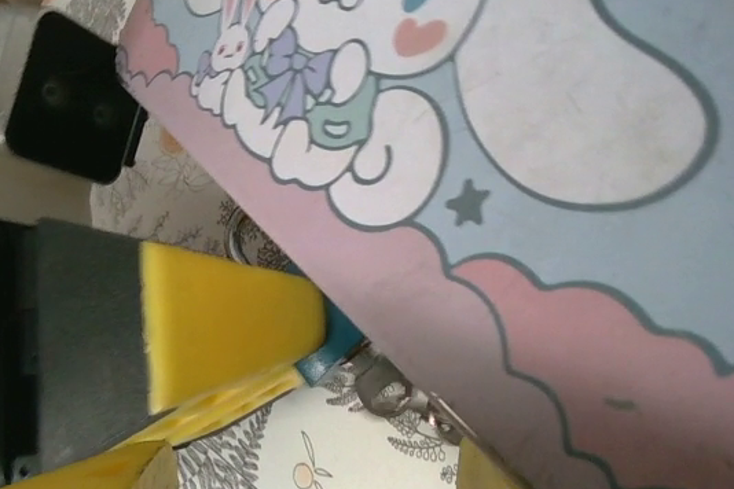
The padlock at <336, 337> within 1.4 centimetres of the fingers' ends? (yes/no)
no

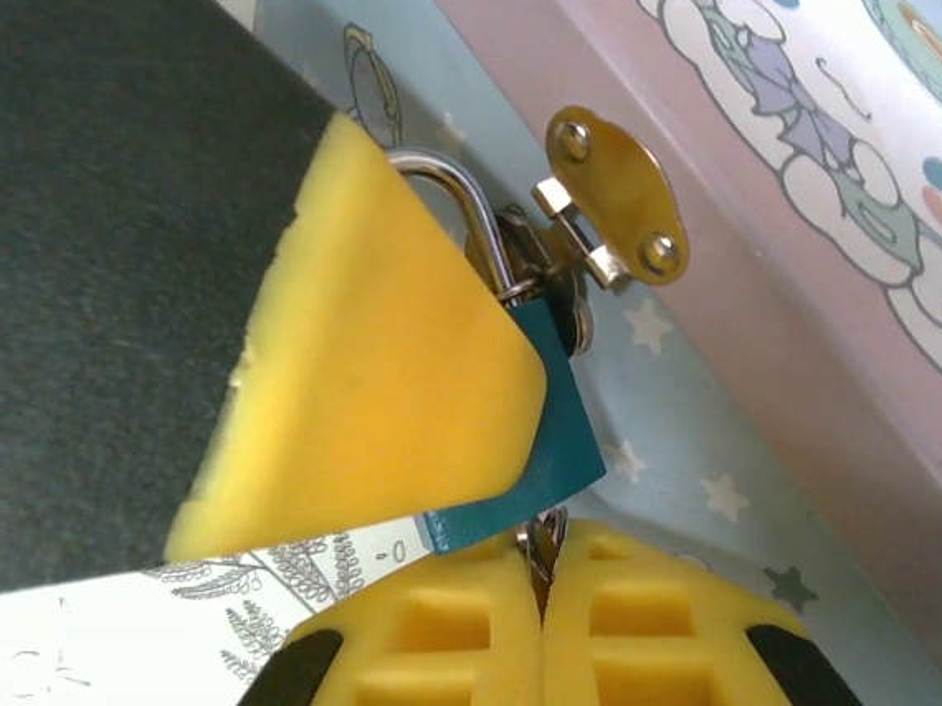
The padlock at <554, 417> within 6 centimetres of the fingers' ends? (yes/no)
yes

